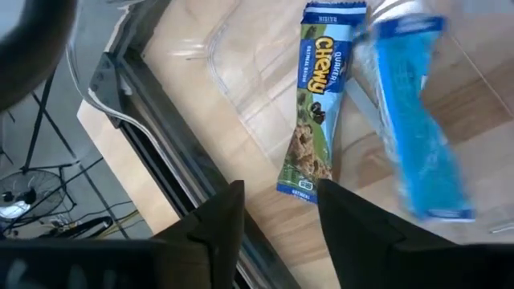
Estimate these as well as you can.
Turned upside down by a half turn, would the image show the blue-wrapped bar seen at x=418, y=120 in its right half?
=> no
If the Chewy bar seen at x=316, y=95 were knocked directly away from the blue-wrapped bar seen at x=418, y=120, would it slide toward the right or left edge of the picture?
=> left
